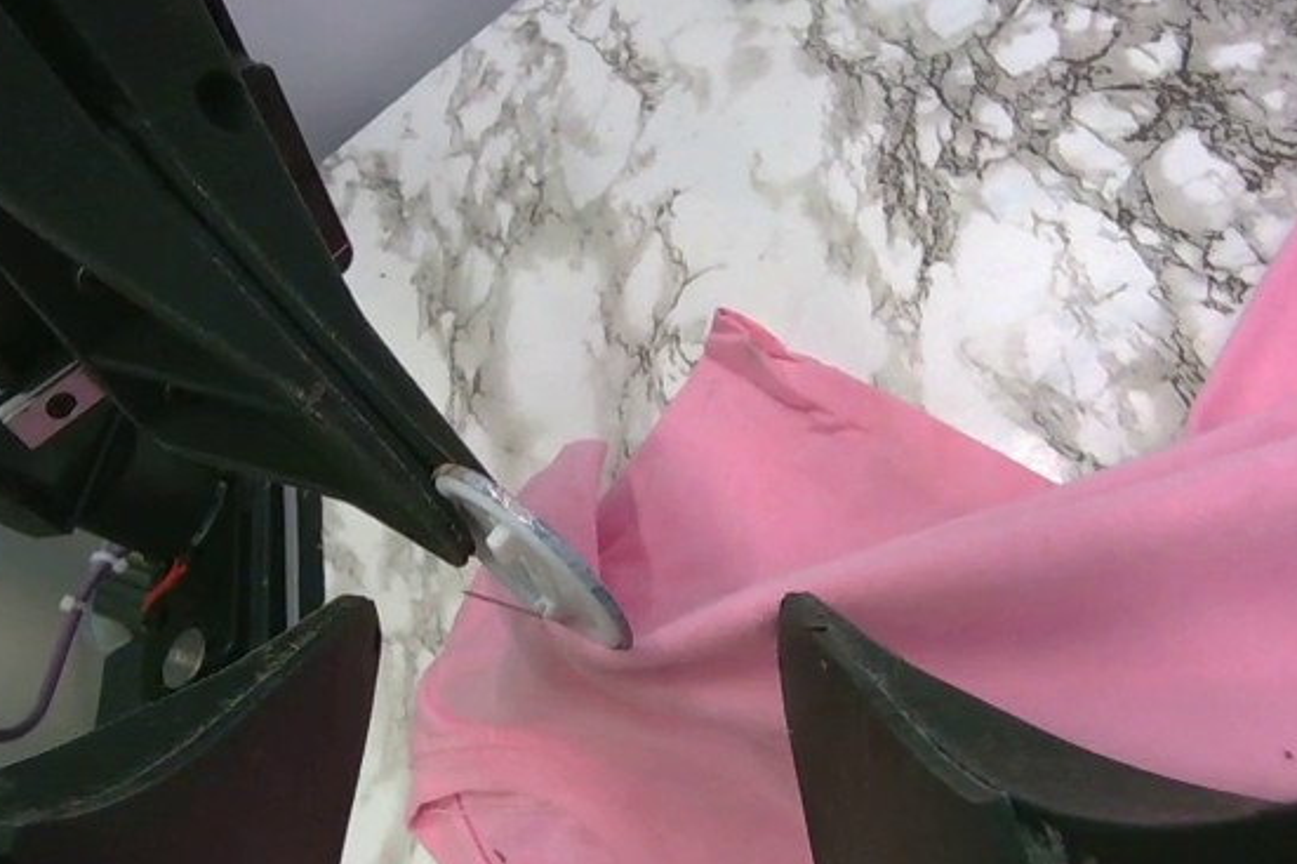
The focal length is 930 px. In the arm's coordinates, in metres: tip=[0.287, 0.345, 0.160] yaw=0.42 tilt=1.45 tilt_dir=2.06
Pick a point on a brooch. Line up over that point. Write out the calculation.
Brooch: pixel (535, 561)
Going straight down, the gripper lands at: (573, 616)
Gap right in the image ≈ 0.000 m
Gap up in the image ≈ 0.005 m
Image right, in the arm's axes = (cos(yaw), sin(yaw)) = (cos(0.42), sin(0.42)) = (0.913, 0.408)
Image up, in the arm's axes = (-sin(yaw), cos(yaw)) = (-0.408, 0.913)
Move = gap right * image right + gap up * image up = 0.000 * (0.913, 0.408) + 0.005 * (-0.408, 0.913) = (-0.002, 0.005) m
New position = tip + move = (0.287, 0.345) + (-0.002, 0.005) = (0.285, 0.350) m
Distance to move = sqrt((-0.002)^2 + 0.005^2) = 0.005 m
Lined up already (within 0.02 m)? 0.005 < 0.02, so yes
